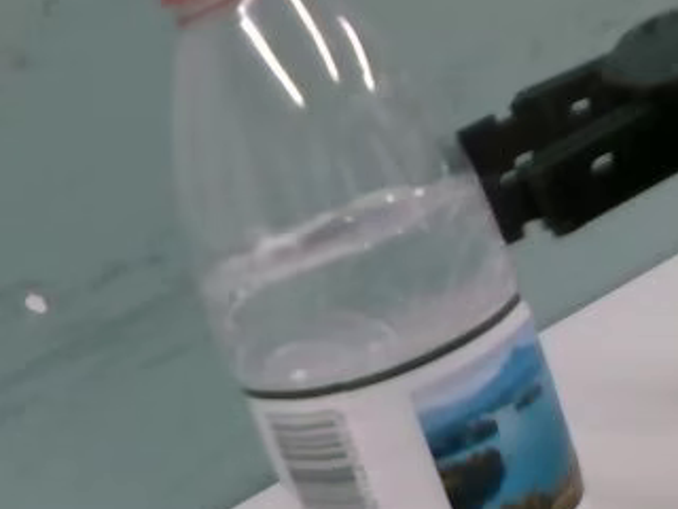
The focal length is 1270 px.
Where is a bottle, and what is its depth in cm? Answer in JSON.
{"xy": [369, 319], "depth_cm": 25.2}
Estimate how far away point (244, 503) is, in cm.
59.1
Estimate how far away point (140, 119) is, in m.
0.55
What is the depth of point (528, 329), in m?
0.27
